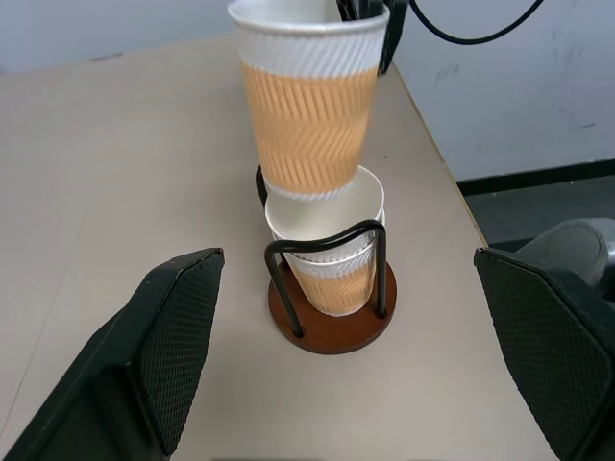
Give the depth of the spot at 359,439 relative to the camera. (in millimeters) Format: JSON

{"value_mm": 242}

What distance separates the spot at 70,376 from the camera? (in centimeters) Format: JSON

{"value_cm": 5.7}

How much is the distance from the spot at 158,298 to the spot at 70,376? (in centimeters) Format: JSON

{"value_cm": 1.8}

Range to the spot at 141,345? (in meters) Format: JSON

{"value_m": 0.061}

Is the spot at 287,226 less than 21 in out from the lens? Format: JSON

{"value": true}

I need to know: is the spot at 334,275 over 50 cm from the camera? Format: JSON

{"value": false}

